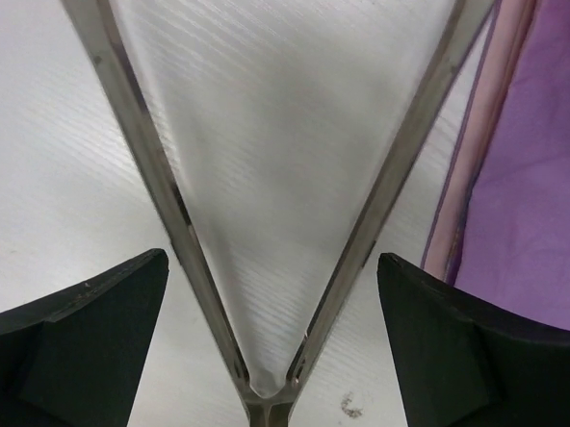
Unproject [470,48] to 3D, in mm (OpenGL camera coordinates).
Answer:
(62, 55, -126)

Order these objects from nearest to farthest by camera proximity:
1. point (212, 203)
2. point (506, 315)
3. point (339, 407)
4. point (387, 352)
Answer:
point (506, 315) < point (212, 203) < point (387, 352) < point (339, 407)

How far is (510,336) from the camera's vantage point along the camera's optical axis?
0.215 ft

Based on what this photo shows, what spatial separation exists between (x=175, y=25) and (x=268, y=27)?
0.031 meters

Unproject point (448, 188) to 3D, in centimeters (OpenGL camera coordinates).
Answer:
(6.3, 1.0, -14.6)

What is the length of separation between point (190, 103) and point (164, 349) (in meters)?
0.130

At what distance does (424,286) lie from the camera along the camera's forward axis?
0.104 metres

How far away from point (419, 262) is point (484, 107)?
2.72 inches

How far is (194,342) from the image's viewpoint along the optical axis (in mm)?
194

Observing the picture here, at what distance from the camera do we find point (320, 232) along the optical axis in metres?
0.161

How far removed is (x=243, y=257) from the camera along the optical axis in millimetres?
168

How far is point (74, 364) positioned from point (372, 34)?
0.130 meters

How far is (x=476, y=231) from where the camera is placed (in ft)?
0.492

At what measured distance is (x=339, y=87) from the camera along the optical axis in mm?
133

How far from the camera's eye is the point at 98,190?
0.156m

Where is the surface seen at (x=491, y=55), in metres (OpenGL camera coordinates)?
(0.068, 0.052, -0.123)

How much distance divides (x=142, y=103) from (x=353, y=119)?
3.08 inches

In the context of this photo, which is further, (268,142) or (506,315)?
(268,142)

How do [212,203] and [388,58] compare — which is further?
[212,203]

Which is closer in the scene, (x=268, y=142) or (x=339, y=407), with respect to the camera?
(x=268, y=142)

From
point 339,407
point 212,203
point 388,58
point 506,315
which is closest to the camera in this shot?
point 506,315

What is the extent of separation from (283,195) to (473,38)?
0.283 ft

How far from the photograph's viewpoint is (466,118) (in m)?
0.135
